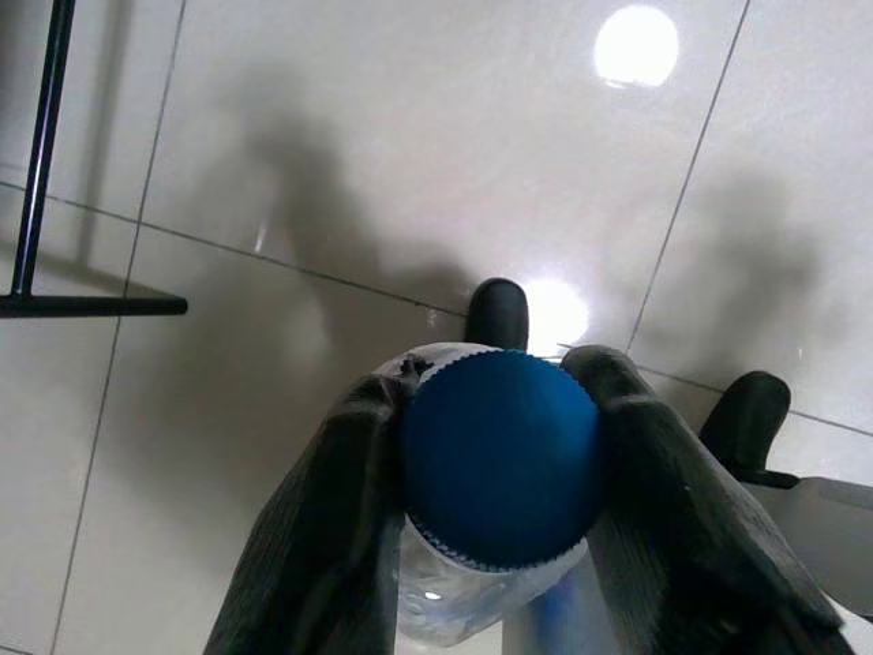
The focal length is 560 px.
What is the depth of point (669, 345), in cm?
61.3
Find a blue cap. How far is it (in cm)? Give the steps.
Location: (498, 435)
Endpoints: (492, 351), (511, 568)
Apparent size = √((511 − 492)² + (568 − 351)²) = 218 px
Real size ≈ 2.9 cm
Depth = focal length × real size / apparent size = 560 × 2.9 / 218 = 7.4 cm
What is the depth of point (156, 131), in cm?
58.3
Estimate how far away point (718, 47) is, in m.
0.549
